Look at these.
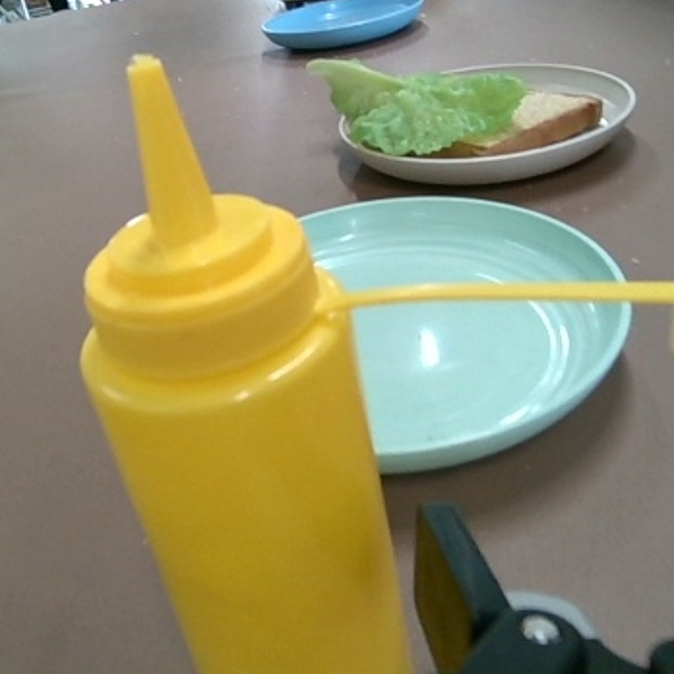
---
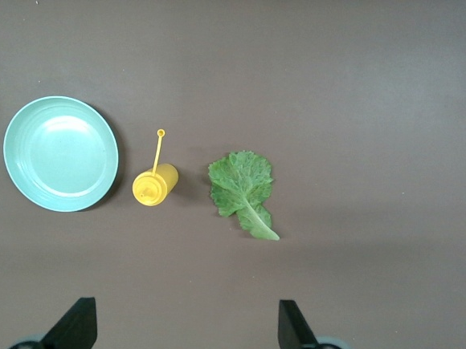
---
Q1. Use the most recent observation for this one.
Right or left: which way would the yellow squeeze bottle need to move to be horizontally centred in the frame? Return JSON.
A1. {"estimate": "right"}

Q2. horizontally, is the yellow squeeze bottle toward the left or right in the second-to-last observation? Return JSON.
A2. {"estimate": "left"}

